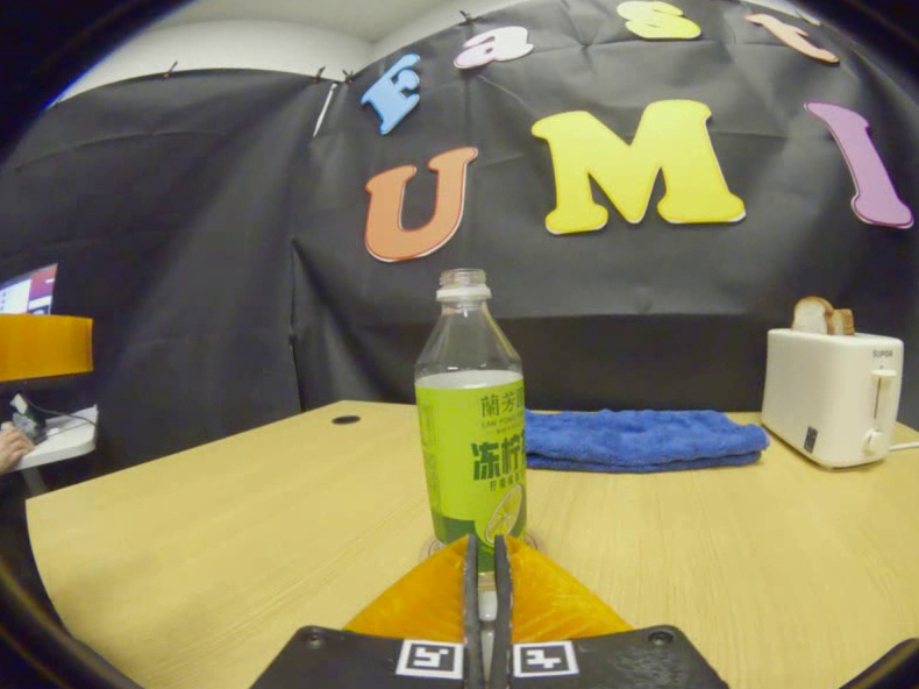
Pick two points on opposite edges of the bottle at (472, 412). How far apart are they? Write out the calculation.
Actual size ≈ 5.3 cm
Edge pixels: (418, 415), (524, 410)
Size in pixels = √((524 − 418)² + (415 − 410)²) = 106 px
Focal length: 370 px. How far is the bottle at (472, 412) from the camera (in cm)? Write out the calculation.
Distance = focal length × actual size / size in pixels = 370 × 5.3 / 106 = 18.5 cm
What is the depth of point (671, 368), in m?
0.552
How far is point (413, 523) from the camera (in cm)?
30.0
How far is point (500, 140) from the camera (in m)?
0.641
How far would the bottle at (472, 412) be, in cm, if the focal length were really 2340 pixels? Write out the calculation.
Distance = focal length × actual size / size in pixels = 2340 × 5.3 / 106 = 117.0 cm
